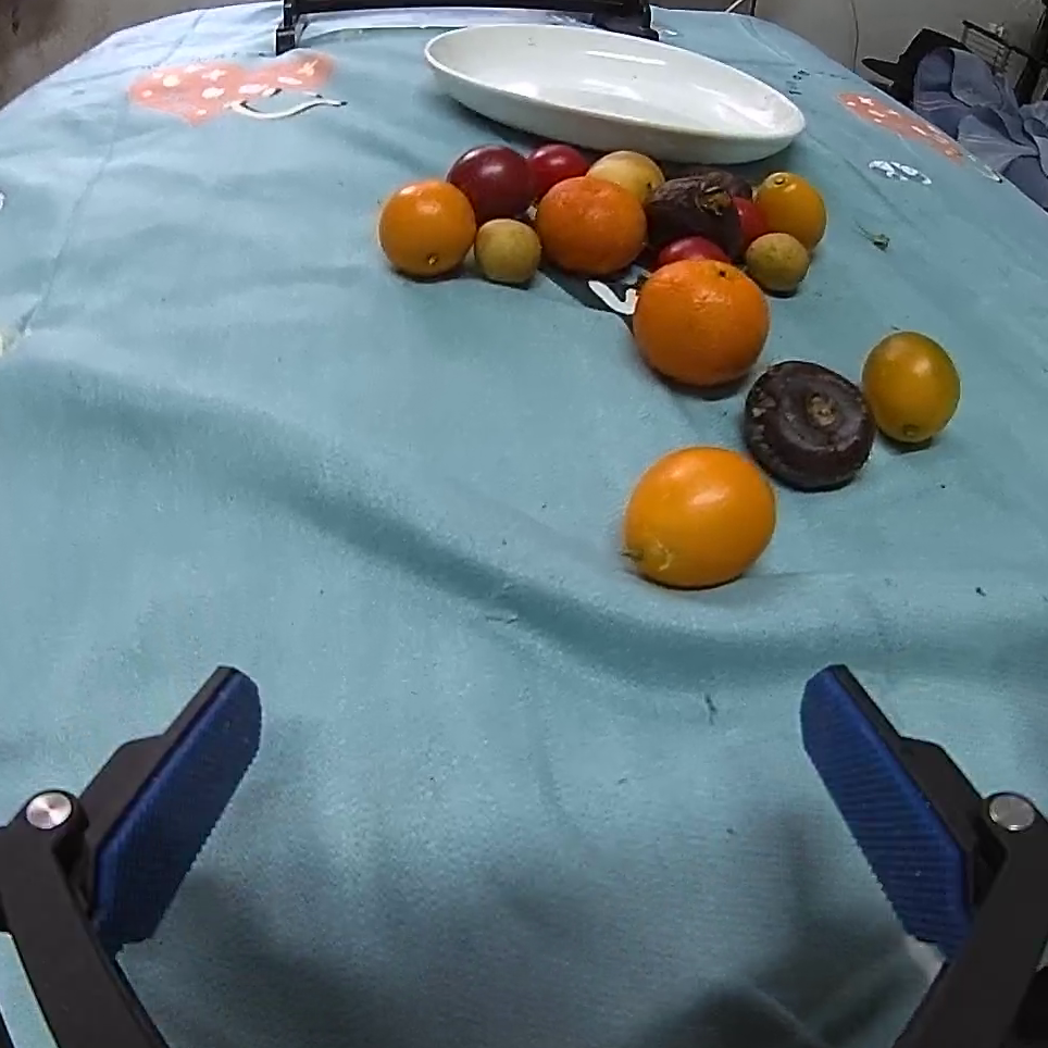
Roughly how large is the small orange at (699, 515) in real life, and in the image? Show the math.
Physical size ≈ 3.4 cm
Edge pixels: (699, 448), (699, 588)
Size in the image = 588 - 448 = 140 px
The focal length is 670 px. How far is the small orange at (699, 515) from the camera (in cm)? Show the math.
Distance from the camera = focal length · physical size / size in the image = 670 · 3.4 / 140 = 16.3 cm
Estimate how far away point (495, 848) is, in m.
0.112
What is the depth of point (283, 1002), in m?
0.086
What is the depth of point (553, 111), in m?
0.302
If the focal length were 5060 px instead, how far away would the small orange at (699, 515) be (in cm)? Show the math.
Distance from the camera = focal length · physical size / size in the image = 5060 · 3.4 / 140 = 122.9 cm
